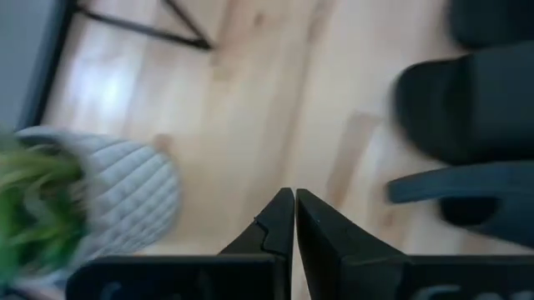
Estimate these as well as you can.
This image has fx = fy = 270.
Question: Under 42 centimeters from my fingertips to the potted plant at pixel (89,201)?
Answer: Yes

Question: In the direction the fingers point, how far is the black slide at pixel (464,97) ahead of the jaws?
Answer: ~14.8 centimeters

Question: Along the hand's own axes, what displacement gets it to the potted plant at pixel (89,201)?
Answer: Left by 15.4 centimeters, down by 5.4 centimeters, forward by 9.1 centimeters

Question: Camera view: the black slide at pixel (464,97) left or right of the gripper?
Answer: Right

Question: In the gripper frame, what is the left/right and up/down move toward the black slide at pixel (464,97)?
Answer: Right by 16.5 centimeters, up by 2.1 centimeters

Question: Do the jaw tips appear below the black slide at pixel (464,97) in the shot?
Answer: Yes

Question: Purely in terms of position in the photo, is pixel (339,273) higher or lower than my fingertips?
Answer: Lower

